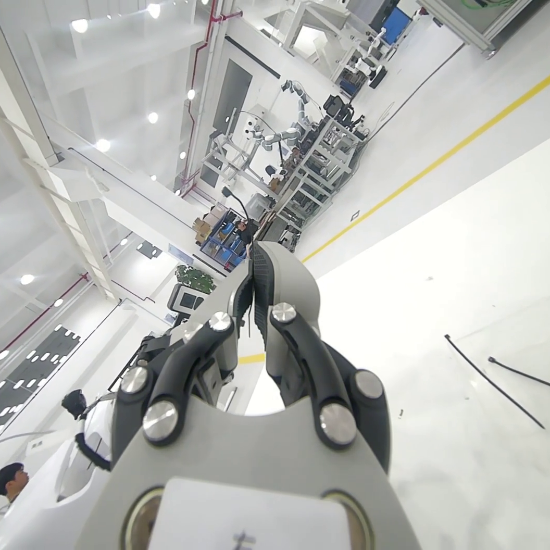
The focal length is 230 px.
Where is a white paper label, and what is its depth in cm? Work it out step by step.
Pixel: (200, 514)
Edges: (158, 514), (345, 514)
Apparent size = 345 − 158 = 187 px
Actual size ≈ 3.9 cm
Depth = focal length × actual size ÷ apparent size = 230 × 3.9 ÷ 187 = 4.8 cm
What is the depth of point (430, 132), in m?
2.41
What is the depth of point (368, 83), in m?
5.32
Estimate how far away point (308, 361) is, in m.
0.08
